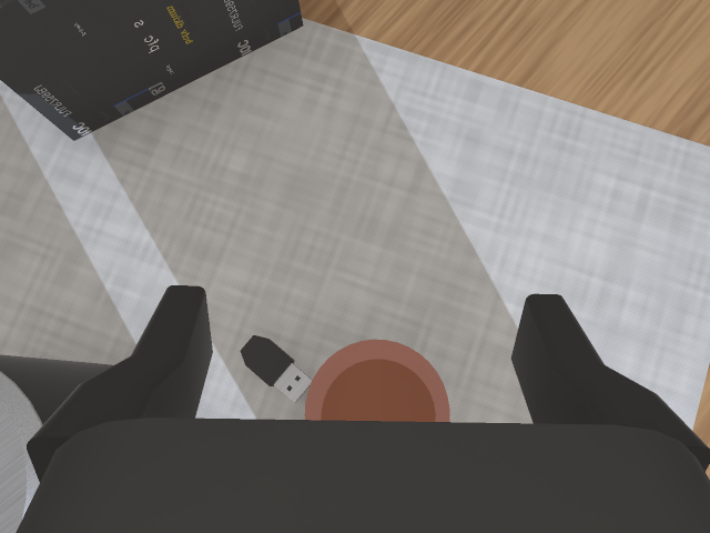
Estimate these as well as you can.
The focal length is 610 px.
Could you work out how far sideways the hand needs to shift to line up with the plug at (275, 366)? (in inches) Left: 1.4 inches.
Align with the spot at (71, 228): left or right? Left.
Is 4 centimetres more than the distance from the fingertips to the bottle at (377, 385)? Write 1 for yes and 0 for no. 1
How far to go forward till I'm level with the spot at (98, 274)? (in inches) About 4.4 inches.
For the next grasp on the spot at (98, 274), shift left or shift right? Left.
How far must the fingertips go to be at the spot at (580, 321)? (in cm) About 15.0 centimetres.
